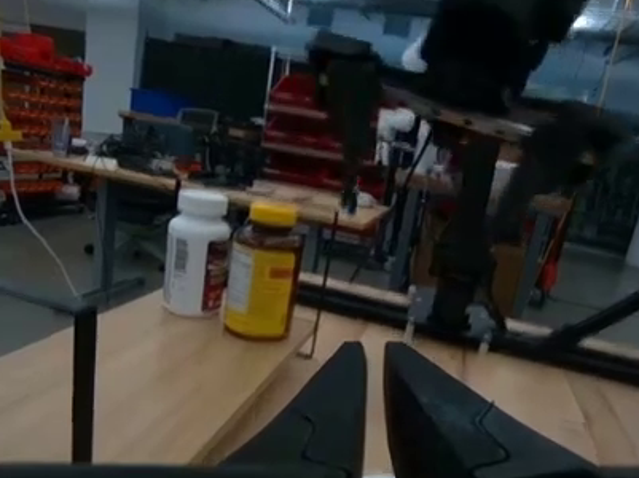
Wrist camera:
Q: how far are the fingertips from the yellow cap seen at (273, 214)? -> 0.409 meters
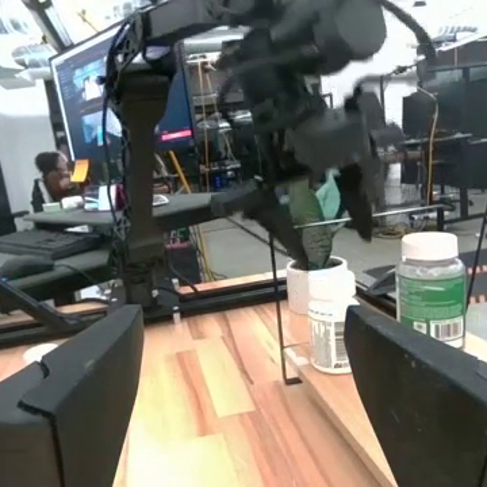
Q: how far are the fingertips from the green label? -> 0.339 meters
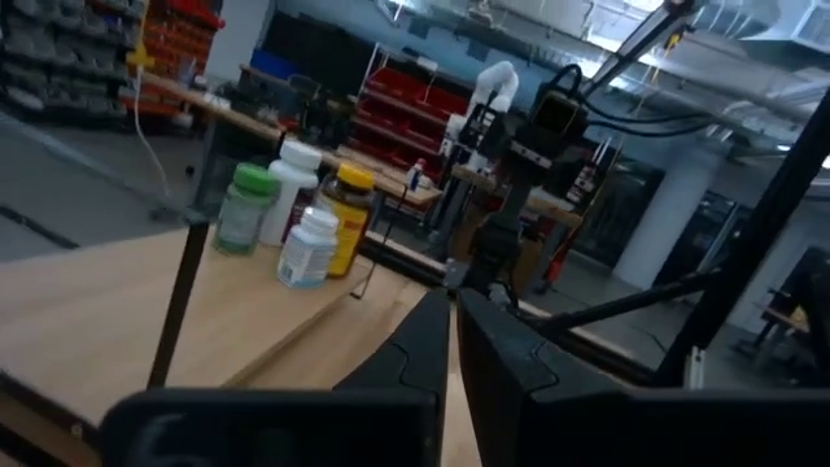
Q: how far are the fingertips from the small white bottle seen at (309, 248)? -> 0.357 meters
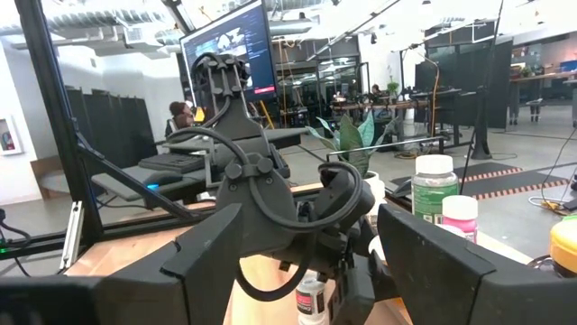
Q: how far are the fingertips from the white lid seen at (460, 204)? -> 0.314 meters
